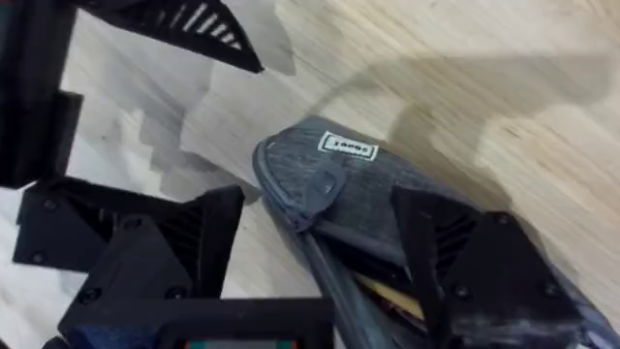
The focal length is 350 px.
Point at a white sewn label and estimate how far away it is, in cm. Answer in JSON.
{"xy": [334, 143], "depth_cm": 23.3}
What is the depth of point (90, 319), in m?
0.102
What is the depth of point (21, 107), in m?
0.167
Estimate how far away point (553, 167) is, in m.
0.237
